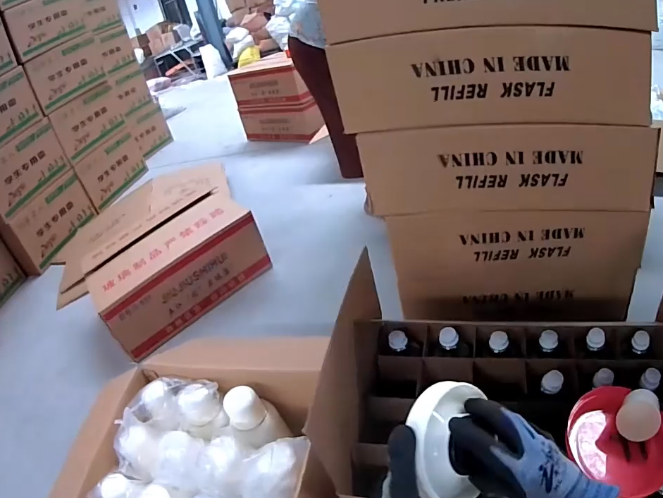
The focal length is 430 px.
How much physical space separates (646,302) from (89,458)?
4.931 feet

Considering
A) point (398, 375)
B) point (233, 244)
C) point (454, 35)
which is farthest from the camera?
point (233, 244)

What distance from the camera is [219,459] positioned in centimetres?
75.2

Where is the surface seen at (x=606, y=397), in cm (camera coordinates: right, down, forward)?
(51.5, 26.7, 65.4)

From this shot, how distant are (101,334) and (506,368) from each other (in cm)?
183.5

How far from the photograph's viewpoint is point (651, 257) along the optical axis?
35.44 inches

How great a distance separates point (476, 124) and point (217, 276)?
3.708 feet

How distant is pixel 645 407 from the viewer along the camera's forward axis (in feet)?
1.850

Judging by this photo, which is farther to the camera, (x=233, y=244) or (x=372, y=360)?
(x=233, y=244)

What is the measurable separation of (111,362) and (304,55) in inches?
61.07

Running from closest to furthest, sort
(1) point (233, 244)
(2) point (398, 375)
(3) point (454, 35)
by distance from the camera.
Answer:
(3) point (454, 35)
(2) point (398, 375)
(1) point (233, 244)

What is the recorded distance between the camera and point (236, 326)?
4.861 ft

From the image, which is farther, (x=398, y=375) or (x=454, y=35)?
(x=398, y=375)

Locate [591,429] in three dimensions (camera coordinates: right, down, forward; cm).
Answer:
(48.8, 32.9, 65.3)

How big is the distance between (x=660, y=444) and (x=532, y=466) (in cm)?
50.3

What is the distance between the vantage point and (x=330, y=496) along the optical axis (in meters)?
0.735

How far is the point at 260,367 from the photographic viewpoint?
1.070m

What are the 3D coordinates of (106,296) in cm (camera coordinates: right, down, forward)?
(-83.3, 15.6, 143.3)

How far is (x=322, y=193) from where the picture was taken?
2.225 m

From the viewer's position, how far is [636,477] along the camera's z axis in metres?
0.533

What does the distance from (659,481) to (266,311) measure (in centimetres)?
131.3

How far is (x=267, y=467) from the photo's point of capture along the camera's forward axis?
28.61 inches
